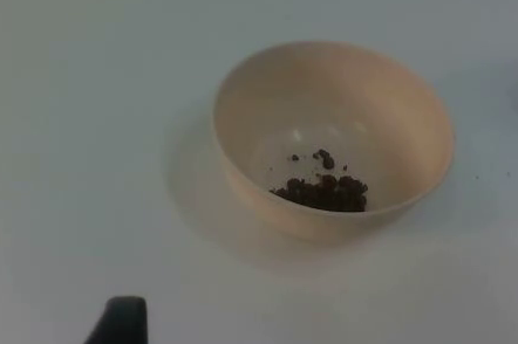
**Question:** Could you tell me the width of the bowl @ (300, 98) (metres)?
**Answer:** 0.148

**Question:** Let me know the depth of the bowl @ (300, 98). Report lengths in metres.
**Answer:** 0.513

